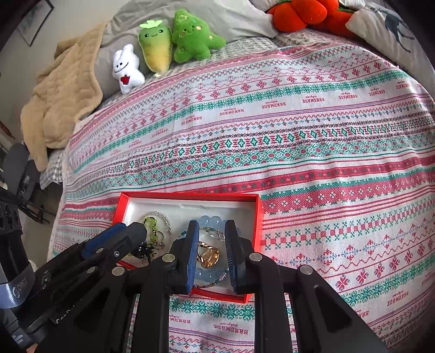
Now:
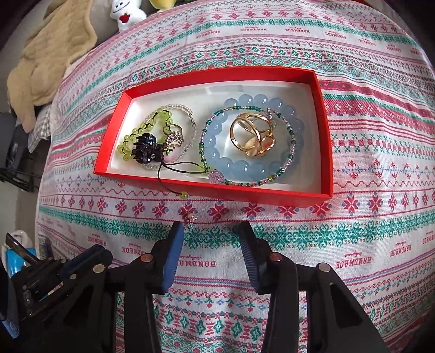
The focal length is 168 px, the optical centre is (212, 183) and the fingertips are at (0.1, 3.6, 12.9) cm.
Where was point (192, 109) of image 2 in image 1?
[170, 220]
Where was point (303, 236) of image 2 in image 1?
[248, 312]
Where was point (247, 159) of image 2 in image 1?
[202, 267]
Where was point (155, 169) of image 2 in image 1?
[147, 260]
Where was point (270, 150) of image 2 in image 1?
[216, 263]
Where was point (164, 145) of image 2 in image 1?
[151, 250]
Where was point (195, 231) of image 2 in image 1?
[176, 300]
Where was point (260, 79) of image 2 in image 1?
[217, 200]
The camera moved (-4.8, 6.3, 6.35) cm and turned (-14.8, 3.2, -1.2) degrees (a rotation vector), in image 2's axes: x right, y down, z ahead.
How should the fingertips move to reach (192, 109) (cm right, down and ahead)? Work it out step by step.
Same point in image 1: (170, 220)
Lens distortion: too large to triangulate
Estimated depth ~ 14.7 cm
Right of the camera ~ -1.9 cm
Down from the camera ~ -7.0 cm
Offset = (right, down, depth) - fingertips = (-1.9, -7.0, 14.7) - (0.1, 3.6, 12.9) = (-2.0, -10.6, 1.8) cm
Between the fingers? no
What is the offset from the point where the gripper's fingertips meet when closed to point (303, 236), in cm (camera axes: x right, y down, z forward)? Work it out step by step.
Same point in image 1: (248, 312)
Lens distortion: significant, but it mostly cancels in the depth
Corrected for the turn = (248, 312) rotated by (14.8, -3.2, 1.2) degrees = (232, 253)
Parallax in x = 232 - 303 = -71 px
Pixels from centre = 232 - 212 = 20 px
Depth = (focal length * move right - pixels from centre * move ahead) / parallax = (168 * (-4.8) - 20 * 6.35) / (-71) = (-806.4 - 127) / (-71) = -933.4 / (-71) = 13.1 cm
Right of the camera ~ 8.3 cm
Down from the camera ~ 4.8 cm
Offset = (right, down, depth) - fingertips = (8.3, 4.8, 13.1) - (0.1, 3.6, 12.9) = (8.2, 1.2, 0.2) cm
Between the fingers? no
